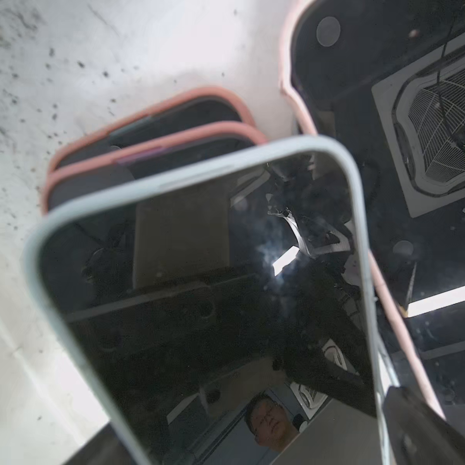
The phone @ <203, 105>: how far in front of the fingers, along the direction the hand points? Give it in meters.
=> 0.028 meters more.
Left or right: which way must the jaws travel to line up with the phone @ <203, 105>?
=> It's left for the phone @ <203, 105>.
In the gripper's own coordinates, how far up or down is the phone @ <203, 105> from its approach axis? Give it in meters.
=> It's 0.087 meters up.
